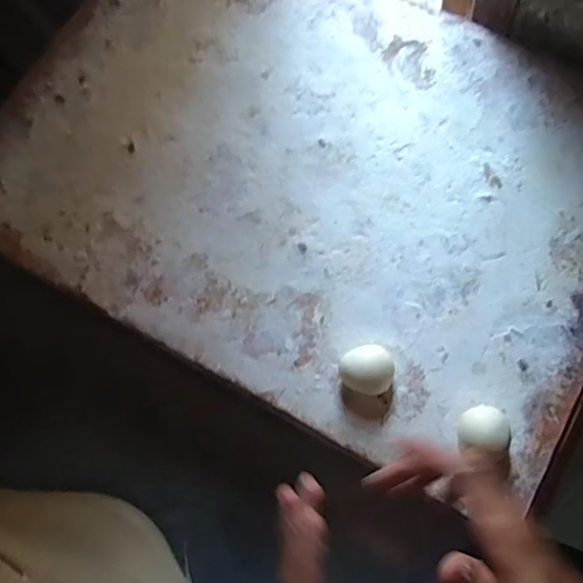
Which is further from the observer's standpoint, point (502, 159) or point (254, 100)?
point (254, 100)

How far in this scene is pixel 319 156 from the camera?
1.611 feet

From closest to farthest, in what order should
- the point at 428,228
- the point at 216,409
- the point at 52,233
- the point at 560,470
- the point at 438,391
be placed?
the point at 438,391 < the point at 428,228 < the point at 52,233 < the point at 216,409 < the point at 560,470

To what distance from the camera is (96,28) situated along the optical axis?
23.10 inches

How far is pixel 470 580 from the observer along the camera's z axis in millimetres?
223

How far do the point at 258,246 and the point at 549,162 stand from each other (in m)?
0.281

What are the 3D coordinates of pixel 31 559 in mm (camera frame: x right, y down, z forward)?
(-232, 246, 490)

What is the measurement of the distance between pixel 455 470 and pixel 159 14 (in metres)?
0.546

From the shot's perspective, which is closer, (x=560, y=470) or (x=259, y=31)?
(x=259, y=31)

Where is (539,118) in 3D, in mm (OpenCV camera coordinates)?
(239, -166, 463)

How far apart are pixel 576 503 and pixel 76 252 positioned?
126.0 cm

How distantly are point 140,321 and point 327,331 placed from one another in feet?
0.541

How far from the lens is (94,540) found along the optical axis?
0.496 metres

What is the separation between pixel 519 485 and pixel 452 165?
0.953 ft

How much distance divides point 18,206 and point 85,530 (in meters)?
0.312

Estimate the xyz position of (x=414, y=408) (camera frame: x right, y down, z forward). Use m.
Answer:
(0.103, 0.098, 0.402)

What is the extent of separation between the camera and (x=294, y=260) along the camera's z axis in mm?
462

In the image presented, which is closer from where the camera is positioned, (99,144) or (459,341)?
(459,341)

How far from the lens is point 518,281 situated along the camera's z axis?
0.419 m

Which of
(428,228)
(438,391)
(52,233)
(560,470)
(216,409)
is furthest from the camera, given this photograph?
(560,470)

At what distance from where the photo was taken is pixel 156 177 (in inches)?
20.20

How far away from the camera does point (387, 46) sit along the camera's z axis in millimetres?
518

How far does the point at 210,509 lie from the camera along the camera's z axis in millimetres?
517
